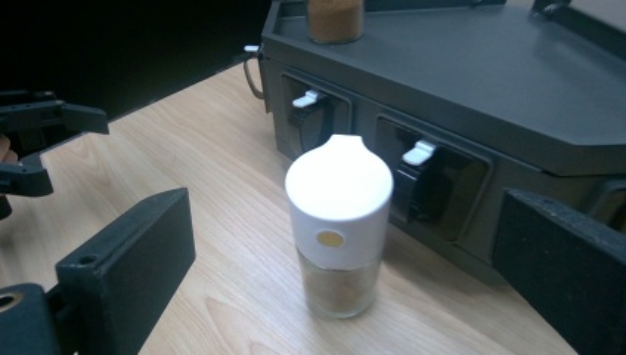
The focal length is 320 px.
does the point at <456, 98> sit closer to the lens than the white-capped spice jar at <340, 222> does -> No.
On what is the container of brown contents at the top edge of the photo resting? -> The container of brown contents is resting on top of the dark grey, angular unit.
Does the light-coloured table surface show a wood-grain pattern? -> Yes, the table surface shows a wood-grain pattern.
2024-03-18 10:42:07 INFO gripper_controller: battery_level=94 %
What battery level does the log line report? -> The log line reports a battery level of 94 %.
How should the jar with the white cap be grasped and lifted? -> Grip its sides gently and keep it upright.
